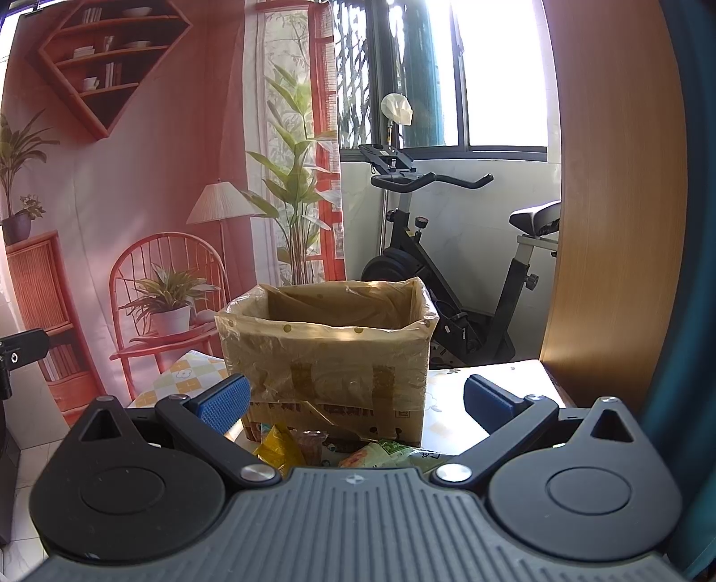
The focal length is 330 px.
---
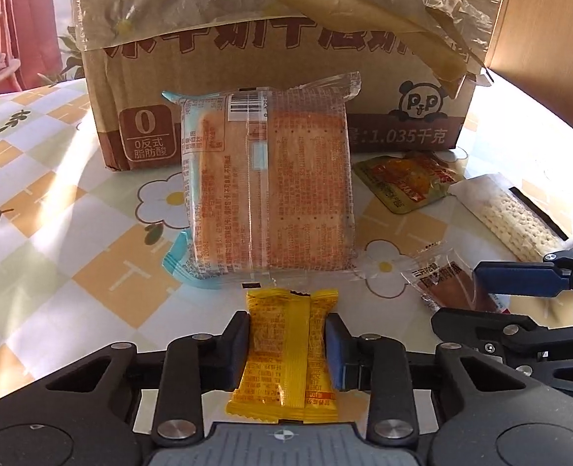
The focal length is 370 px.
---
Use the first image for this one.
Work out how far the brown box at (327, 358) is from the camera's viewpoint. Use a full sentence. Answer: The range from the camera to the brown box at (327, 358) is 42.4 centimetres.
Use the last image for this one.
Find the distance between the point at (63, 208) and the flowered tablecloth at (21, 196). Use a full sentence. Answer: Measured point to point, the point at (63, 208) and the flowered tablecloth at (21, 196) are 4.7 centimetres apart.
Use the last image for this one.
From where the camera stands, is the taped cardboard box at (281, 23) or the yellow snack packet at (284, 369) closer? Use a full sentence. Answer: Looking at the taped cardboard box at (281, 23) and the yellow snack packet at (284, 369), the camera sits closer to the yellow snack packet.
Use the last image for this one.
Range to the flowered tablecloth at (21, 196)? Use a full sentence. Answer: The estimated depth of the flowered tablecloth at (21, 196) from the camera is 22.3 centimetres.
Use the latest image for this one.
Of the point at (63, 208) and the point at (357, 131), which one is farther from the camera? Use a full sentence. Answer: Between the point at (357, 131) and the point at (63, 208), the greater distance from the camera belongs to the point at (357, 131).
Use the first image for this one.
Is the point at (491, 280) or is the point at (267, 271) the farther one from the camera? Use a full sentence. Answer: Out of the point at (491, 280) and the point at (267, 271), the one further from the camera is the point at (491, 280).
